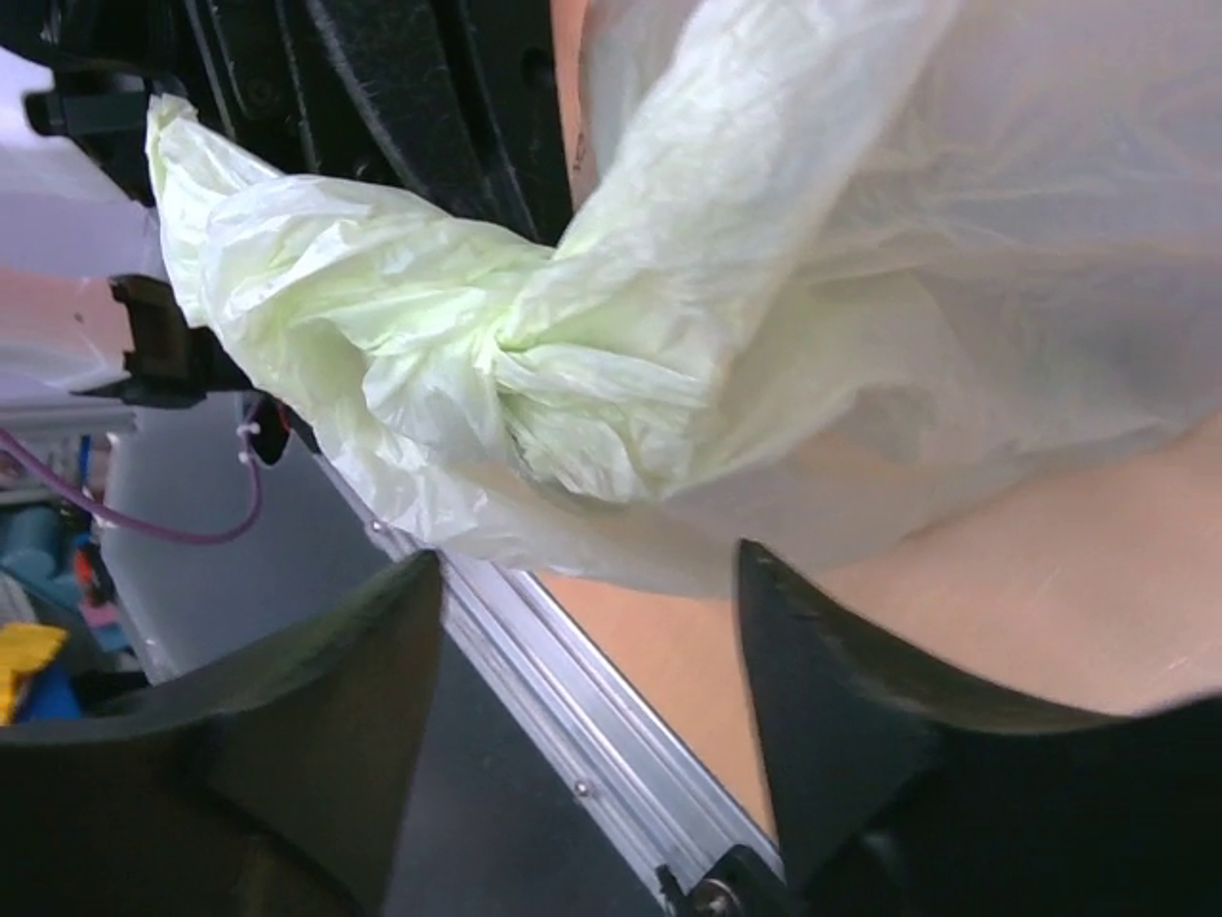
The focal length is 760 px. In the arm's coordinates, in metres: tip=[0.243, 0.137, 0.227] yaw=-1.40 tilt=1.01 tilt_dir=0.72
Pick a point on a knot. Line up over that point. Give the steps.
Knot: pixel (554, 383)
Going straight down, the gripper lands at: (644, 548)
Offset right in the picture ≈ 0.012 m (as if seen from straight overhead; perspective puts the point's pixel left of the landing spot)
Offset up in the picture ≈ 0.034 m
Picture right, in the arm's axes = (cos(yaw), sin(yaw)) = (cos(-1.40), sin(-1.40)) = (0.170, -0.985)
Picture up, in the arm's axes = (-sin(yaw), cos(yaw)) = (0.985, 0.170)
Move = offset right · picture right + offset up · picture up = 0.012 · (0.170, -0.985) + 0.034 · (0.985, 0.170) = (0.036, -0.006) m
New position = tip + move = (0.243, 0.137) + (0.036, -0.006) = (0.279, 0.131) m
Distance to move = √(0.036² + (-0.006)²) = 0.036 m
Lined up before the move (within 0.02 m)? 0.036 ≥ 0.02, so no
